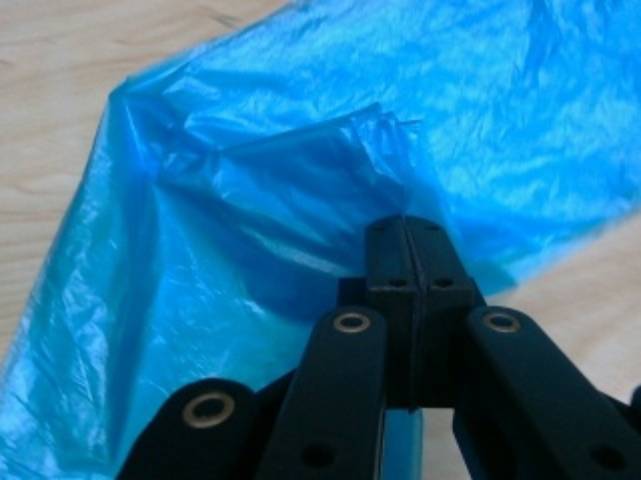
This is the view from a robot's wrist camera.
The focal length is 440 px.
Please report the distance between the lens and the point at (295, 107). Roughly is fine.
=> I'd say 14 centimeters.
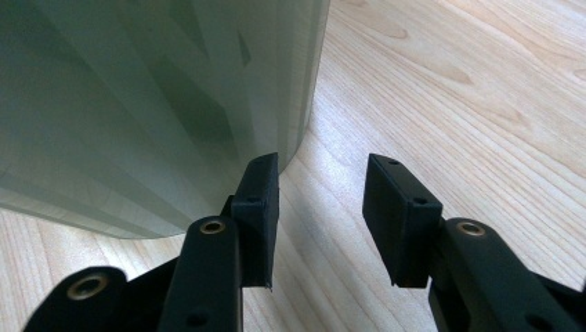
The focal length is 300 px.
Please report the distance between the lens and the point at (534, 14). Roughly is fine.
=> I'd say 20 centimeters.
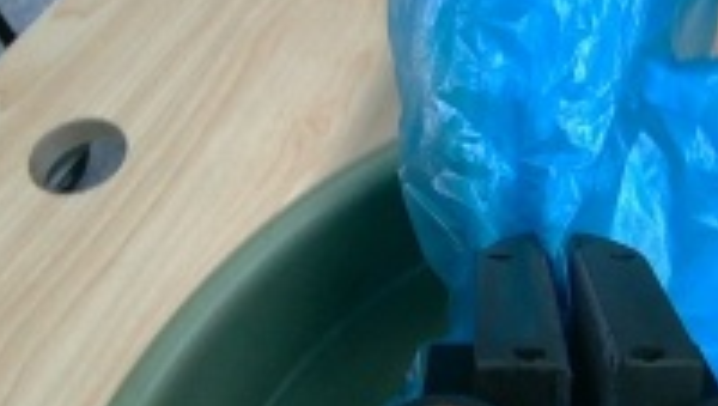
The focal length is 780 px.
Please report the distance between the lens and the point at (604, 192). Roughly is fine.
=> I'd say 12 centimeters.
